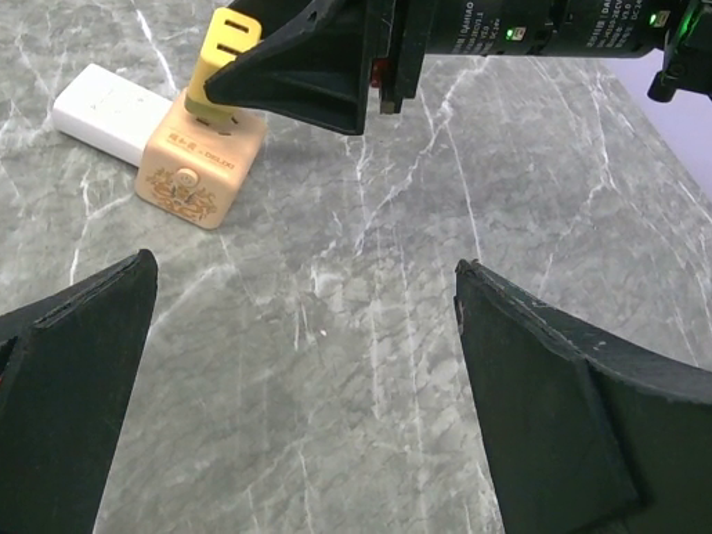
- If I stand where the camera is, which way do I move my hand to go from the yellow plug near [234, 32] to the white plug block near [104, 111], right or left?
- left
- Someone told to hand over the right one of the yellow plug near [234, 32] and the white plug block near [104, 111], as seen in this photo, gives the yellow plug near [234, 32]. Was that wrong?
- no
